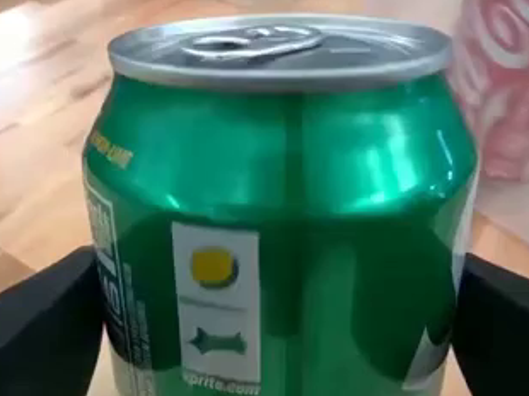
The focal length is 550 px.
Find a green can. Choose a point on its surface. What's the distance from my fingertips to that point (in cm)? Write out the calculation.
Where the fingertips would meet: at (276, 279), depth ≈ 11.0 cm
Green can: at (282, 154), depth ≈ 7.0 cm
Ahead = object depth - fingertip depth = 7.0 - 11.0 = -4.0 cm
Right of the fingertips ≈ -0.3 cm
Down from the fingertips ≈ -2.3 cm
Distance = √(ahead² + right² + down²) = √((-4.0)² + (-0.3)² + (-2.3)²) = 4.6 cm
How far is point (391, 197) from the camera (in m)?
0.071
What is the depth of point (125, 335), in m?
0.087
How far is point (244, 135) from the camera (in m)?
0.070
